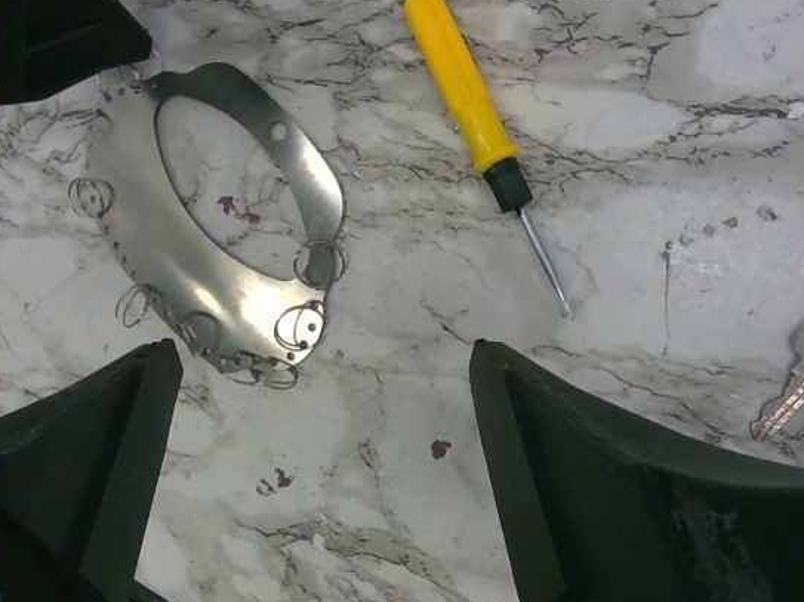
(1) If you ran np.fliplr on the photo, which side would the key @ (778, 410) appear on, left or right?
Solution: left
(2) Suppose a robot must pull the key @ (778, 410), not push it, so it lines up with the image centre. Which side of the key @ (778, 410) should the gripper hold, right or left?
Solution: left
